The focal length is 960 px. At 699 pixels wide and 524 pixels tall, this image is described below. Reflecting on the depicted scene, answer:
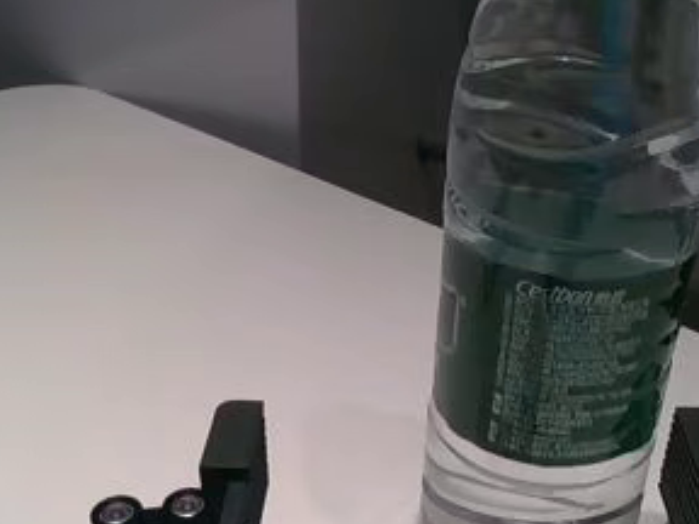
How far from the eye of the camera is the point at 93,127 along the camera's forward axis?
657 mm

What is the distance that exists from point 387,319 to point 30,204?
0.764ft

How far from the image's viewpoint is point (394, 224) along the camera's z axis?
0.513m

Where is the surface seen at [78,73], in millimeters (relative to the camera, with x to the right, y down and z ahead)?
(-214, -148, 780)

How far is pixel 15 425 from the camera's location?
0.362 metres

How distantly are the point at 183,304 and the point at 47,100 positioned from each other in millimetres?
332

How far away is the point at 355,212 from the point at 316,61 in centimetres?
16.2

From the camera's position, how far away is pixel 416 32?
0.745 m

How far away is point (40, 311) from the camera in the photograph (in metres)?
0.436

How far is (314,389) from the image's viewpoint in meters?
0.378

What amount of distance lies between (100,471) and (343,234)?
0.682 feet

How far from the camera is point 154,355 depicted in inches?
15.86

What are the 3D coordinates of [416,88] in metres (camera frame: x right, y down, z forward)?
(0.054, -0.137, 0.766)

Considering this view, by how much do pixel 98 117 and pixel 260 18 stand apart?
0.134 m

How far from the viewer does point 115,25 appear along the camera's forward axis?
73.2cm

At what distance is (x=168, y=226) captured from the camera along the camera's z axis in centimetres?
51.4

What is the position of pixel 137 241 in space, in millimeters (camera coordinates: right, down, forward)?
(-108, -10, 499)
